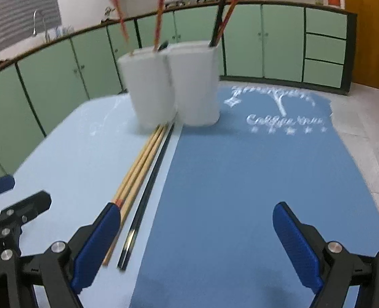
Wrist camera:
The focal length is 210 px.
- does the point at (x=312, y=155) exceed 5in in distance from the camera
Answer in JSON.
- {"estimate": true}
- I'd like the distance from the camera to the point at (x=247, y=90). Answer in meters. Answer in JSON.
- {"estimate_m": 0.411}
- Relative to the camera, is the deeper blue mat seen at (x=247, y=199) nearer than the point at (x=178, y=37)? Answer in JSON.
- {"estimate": true}
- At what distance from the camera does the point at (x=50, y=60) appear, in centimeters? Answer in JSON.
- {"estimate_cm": 114.2}
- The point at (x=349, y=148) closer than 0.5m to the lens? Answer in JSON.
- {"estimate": false}
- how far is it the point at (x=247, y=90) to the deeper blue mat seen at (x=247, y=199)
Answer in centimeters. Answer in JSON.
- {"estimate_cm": 28.4}
